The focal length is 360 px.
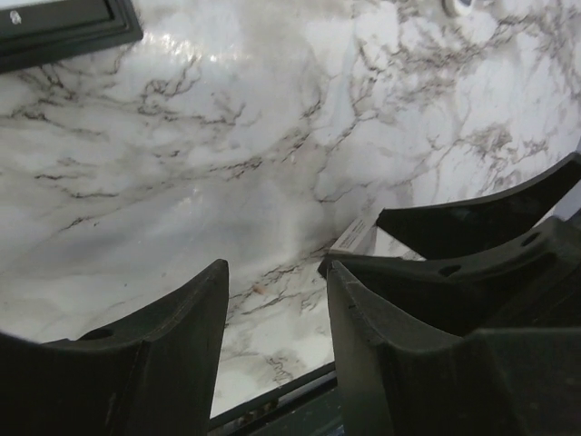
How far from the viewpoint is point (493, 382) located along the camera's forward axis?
3.3 cm

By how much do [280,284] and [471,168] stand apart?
250 mm

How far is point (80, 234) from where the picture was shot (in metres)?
0.149

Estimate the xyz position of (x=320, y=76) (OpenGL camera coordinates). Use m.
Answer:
(0.015, 0.083, -0.202)

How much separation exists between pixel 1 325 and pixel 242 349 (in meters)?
0.132

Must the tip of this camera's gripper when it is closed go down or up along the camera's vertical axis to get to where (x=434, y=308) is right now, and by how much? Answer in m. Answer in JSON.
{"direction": "down", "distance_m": 0.020}

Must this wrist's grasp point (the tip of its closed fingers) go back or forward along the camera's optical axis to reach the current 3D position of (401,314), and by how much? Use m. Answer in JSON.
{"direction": "back", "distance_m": 0.061}

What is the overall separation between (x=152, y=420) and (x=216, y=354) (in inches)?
2.18

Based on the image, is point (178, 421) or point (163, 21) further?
point (163, 21)

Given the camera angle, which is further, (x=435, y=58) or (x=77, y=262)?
(x=435, y=58)

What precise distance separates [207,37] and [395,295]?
5.80 inches

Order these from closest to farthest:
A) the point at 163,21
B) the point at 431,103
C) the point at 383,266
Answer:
the point at 163,21 → the point at 383,266 → the point at 431,103

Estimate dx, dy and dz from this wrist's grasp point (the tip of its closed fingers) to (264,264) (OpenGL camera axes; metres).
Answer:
(-0.011, -0.008, -0.073)

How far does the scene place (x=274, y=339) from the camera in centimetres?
25.1

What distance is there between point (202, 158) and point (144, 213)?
0.038 m

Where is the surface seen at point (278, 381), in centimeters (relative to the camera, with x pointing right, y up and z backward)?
(-1.1, -12.1, -26.9)

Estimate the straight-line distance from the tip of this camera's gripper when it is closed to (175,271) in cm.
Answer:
6.4

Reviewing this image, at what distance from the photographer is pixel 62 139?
5.27 inches

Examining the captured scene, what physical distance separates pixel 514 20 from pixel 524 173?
213 millimetres

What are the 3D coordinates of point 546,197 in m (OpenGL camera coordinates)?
(0.138, 0.013, -0.192)

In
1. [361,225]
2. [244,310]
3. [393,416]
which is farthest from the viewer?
[361,225]

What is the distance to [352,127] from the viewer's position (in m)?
0.233

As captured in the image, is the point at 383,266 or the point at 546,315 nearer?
the point at 546,315

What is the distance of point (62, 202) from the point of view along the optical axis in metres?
0.140

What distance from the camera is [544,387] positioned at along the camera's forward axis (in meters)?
0.030

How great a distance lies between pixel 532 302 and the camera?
4.80 inches

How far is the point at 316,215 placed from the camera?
23.8cm
